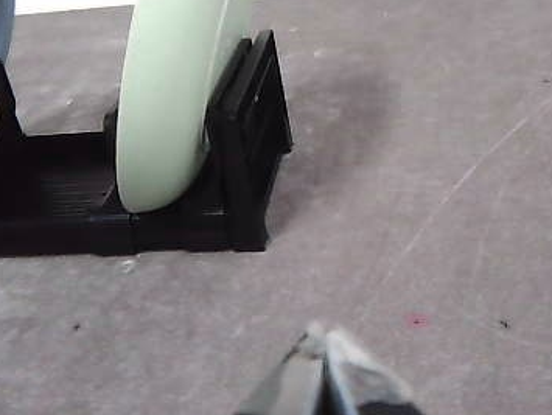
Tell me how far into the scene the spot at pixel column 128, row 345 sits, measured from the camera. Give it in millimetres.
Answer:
324
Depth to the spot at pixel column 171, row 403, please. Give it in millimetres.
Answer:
289
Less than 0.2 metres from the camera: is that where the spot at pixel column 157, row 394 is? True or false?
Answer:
false
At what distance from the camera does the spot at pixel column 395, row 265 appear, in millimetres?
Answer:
338
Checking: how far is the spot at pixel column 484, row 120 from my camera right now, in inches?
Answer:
17.5
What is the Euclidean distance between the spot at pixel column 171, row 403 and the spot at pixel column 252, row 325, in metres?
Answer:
0.051
